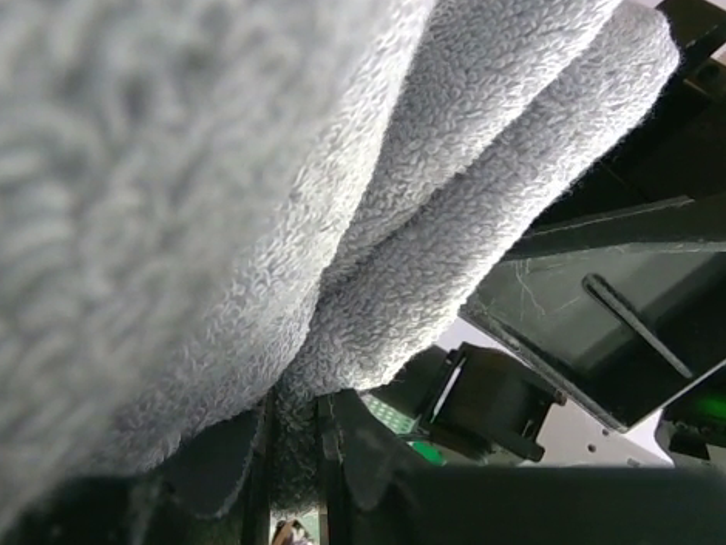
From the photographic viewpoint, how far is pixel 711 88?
20.0 centimetres

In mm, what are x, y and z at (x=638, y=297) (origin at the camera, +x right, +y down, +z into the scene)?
(73, 7, 167)

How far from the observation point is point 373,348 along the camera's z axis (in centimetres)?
12.5

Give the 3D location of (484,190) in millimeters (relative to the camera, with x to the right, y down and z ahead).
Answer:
(24, -16, 122)

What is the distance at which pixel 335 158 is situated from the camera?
8.5 cm

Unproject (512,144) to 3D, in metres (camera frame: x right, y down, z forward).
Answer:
(0.029, -0.025, 0.122)

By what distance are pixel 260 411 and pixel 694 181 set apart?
155 mm

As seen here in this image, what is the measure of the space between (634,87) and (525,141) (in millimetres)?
24

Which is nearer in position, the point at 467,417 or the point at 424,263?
the point at 424,263

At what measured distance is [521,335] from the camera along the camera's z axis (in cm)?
15.9

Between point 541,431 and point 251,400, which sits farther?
point 541,431

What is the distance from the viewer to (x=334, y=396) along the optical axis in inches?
4.43

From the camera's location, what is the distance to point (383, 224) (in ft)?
0.398

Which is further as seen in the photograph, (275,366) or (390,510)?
(275,366)

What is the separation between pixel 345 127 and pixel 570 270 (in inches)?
3.52

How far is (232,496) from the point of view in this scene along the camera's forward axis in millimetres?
62

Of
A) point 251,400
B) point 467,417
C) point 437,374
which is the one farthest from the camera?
point 437,374

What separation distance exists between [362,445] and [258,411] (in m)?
0.024

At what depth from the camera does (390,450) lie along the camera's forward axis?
0.284 feet

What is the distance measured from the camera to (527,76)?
0.110m

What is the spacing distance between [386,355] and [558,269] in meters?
0.051

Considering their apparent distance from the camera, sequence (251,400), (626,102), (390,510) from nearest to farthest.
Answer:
(390,510)
(251,400)
(626,102)

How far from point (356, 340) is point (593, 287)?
6.8 cm
